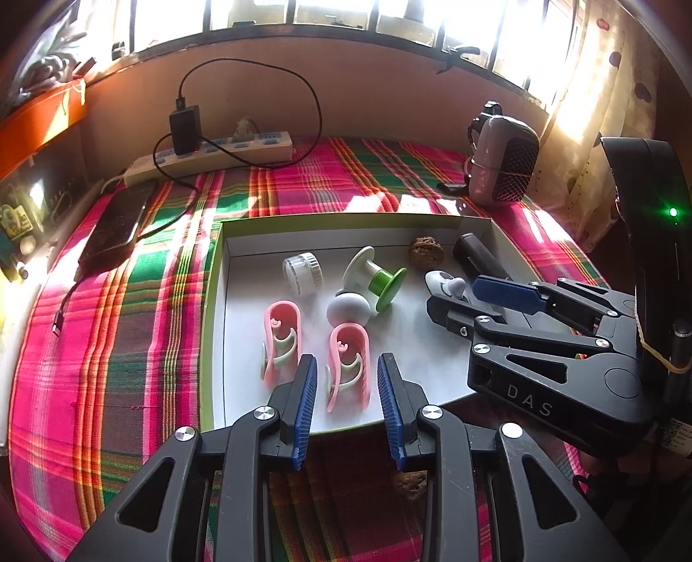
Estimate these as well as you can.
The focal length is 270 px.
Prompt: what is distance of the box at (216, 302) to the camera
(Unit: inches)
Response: 5.7 in

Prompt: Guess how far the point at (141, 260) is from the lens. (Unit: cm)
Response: 18.6 cm

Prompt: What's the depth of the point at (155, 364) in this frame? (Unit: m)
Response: 0.134 m

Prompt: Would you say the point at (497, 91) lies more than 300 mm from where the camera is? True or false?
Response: True

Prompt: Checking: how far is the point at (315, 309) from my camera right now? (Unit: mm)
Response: 176 mm

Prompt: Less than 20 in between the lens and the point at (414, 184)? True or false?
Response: True

